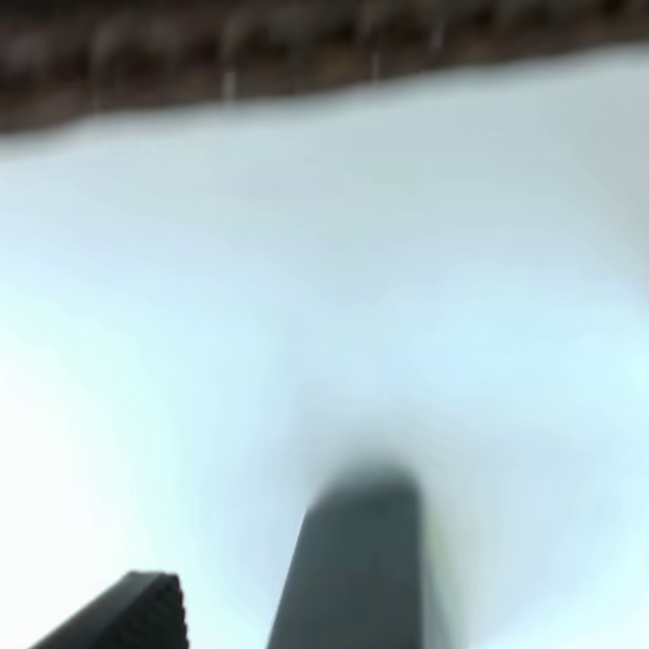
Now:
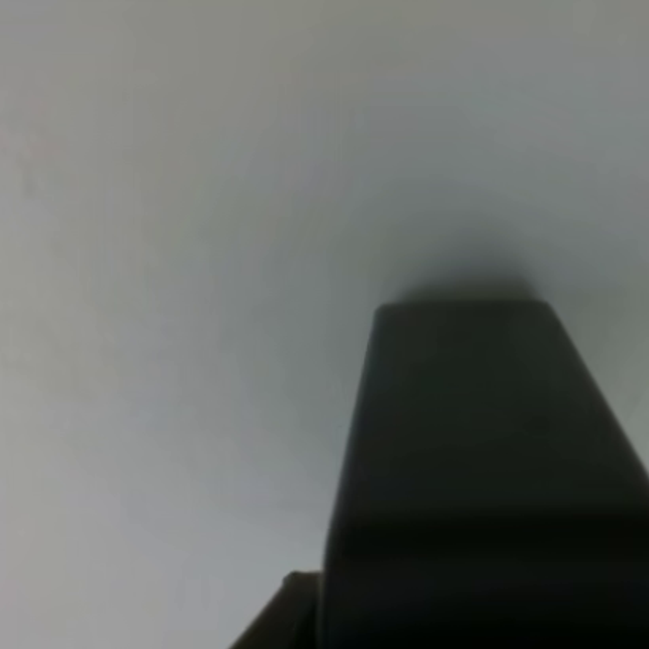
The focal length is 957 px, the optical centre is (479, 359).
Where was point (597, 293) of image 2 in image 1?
[483, 445]
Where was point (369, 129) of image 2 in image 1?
[307, 380]
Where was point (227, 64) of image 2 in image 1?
[209, 364]
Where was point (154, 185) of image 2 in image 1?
[181, 446]
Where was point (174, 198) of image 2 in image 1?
[196, 451]
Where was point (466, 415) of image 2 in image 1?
[364, 599]
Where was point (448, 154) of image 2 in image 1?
[362, 383]
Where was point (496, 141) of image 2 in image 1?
[390, 368]
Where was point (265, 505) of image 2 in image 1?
hidden
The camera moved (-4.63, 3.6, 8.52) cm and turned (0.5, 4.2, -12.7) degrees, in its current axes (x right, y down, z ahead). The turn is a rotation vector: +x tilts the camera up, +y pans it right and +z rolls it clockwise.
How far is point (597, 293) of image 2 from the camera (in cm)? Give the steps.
In image 1: (483, 445)
Lens distortion: small
Corrected for the turn = (483, 445) rotated by (-0.5, -4.2, 12.7) degrees = (393, 445)
Shift in x = 393 - 597 = -204 px
Pixels from centre = 393 - 479 = -86 px
Depth = (focal length · move right - pixels from centre · move ahead) / shift = (957 · (-4.63) - (-86) · 8.52) / (-204) = (-4430.91 - (-732.72)) / (-204) = -3698.19 / (-204) = 18.1 cm
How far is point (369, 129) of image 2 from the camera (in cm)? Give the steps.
In image 1: (307, 380)
Lens distortion: small
Corrected for the turn = (307, 380) rotated by (-0.5, -4.2, 12.7) degrees = (233, 342)
Shift in y = 342 - 129 = 213 px
Pixels from centre = 342 - 359 = -17 px
Depth = (focal length · move down - pixels from centre · move ahead) / shift = (957 · 3.6 - (-17) · 8.52) / 213 = (3445.2 - (-144.84)) / 213 = 3590.04 / 213 = 16.9 cm
